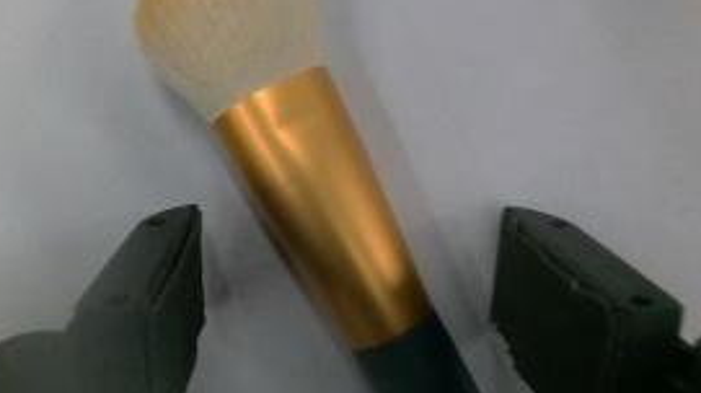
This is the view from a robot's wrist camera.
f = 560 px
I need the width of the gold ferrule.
2 cm.
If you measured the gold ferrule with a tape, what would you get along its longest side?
5 cm.
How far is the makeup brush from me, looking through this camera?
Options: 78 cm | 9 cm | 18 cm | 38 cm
9 cm
